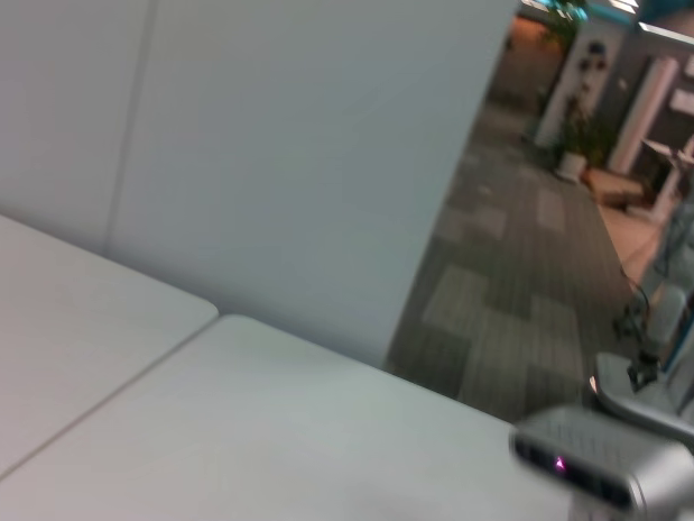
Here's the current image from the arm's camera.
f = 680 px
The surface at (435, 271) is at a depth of 10.2 ft.
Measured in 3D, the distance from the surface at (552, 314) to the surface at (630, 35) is 11.8 ft.
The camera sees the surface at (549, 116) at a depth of 19.6 ft.
